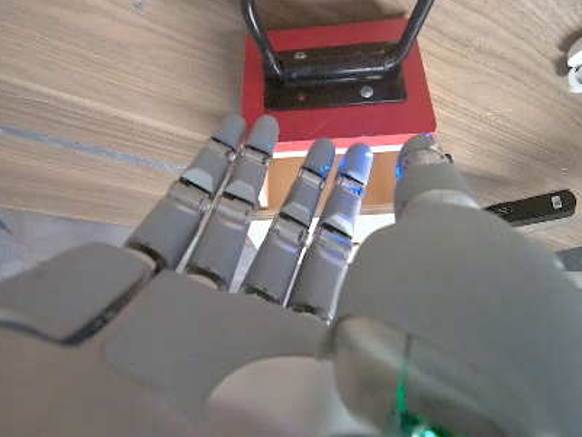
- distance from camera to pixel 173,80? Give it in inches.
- around 10.6 in
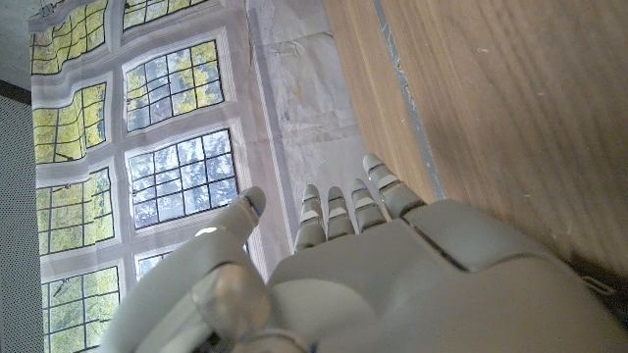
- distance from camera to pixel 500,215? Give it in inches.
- around 6.0 in
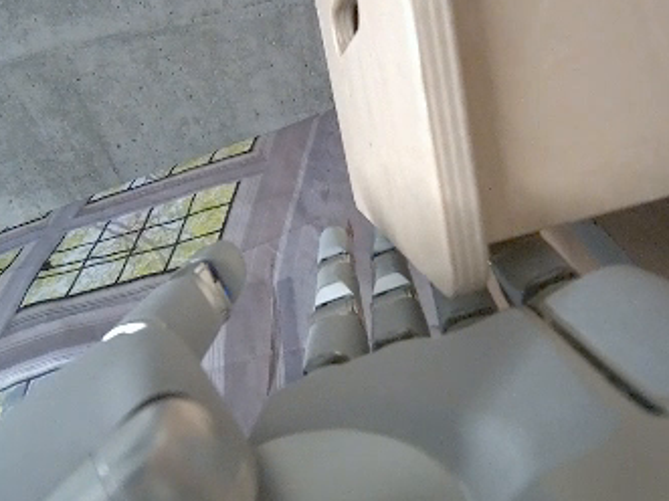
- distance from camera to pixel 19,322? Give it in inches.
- around 23.9 in
